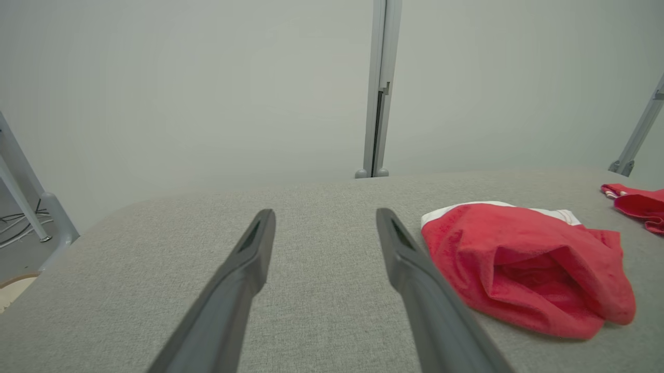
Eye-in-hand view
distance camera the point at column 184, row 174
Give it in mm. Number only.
766

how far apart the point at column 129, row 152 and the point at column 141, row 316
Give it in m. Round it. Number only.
0.66

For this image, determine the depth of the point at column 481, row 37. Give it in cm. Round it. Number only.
68

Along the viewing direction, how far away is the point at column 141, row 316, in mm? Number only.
236

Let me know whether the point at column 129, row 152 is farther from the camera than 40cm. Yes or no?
yes

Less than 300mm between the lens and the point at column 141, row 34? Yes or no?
no

